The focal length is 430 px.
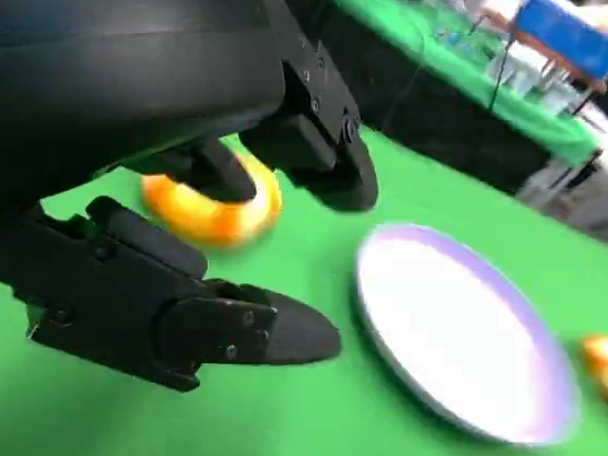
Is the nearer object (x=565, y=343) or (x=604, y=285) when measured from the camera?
(x=565, y=343)

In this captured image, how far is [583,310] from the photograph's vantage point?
20.56 inches

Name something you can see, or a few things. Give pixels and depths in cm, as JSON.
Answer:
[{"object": "plate", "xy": [463, 340], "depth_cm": 36.1}]

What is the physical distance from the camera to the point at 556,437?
11.33 inches

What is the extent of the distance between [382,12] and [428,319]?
0.712m

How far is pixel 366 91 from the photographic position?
929 mm

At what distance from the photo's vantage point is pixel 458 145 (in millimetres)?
1024

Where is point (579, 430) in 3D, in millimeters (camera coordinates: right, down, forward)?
(221, 164, 349)

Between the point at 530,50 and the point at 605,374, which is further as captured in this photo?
the point at 530,50

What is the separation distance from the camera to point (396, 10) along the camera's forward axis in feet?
3.042

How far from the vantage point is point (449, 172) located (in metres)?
0.646

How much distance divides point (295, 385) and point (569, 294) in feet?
1.421

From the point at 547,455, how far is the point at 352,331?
16.6 cm

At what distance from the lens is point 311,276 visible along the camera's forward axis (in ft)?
1.107

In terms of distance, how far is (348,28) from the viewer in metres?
0.856

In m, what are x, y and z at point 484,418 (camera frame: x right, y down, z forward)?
(0.127, 0.135, 0.304)

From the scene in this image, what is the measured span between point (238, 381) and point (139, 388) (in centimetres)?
5.4

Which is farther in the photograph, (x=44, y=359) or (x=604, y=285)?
(x=604, y=285)
